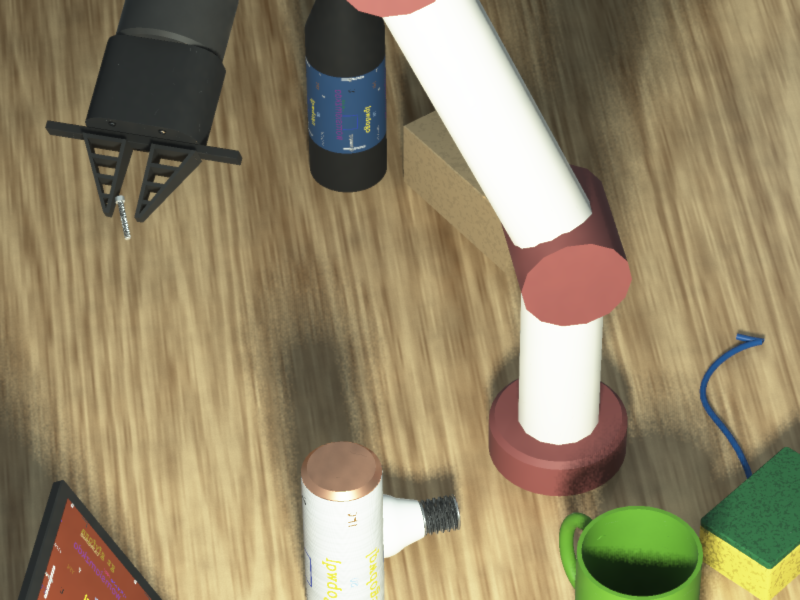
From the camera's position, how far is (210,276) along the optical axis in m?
2.51

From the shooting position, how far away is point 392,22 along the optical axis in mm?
2059

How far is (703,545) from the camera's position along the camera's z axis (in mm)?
2286

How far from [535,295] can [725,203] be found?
39.2 cm

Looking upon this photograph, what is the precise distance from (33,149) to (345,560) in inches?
21.94

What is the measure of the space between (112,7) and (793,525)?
79.0cm

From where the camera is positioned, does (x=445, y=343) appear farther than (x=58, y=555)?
Yes

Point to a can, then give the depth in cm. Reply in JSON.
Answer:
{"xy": [343, 523], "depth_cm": 218.3}

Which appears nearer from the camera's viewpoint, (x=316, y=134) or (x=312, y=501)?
(x=312, y=501)

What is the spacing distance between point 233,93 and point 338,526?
22.65 inches

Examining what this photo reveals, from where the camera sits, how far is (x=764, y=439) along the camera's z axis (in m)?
2.38

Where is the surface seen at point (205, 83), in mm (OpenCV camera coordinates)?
(-125, -139, 2158)

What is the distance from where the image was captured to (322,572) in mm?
2222

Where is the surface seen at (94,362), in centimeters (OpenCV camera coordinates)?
(-22.3, 4.6, 244.4)

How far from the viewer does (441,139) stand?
253.0 cm

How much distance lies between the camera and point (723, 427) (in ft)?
7.83

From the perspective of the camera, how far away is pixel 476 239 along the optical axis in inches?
99.31

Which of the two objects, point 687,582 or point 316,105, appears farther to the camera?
point 316,105
